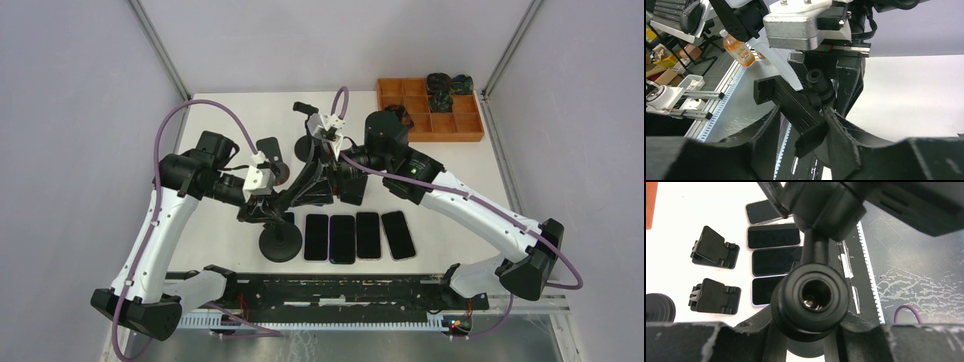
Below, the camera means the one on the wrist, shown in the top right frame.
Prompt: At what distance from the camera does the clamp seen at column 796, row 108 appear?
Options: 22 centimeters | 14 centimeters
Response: 14 centimeters

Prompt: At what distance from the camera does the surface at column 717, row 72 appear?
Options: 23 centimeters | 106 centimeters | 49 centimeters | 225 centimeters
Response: 225 centimeters

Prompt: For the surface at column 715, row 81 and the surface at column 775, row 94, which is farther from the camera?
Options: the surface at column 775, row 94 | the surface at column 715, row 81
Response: the surface at column 715, row 81

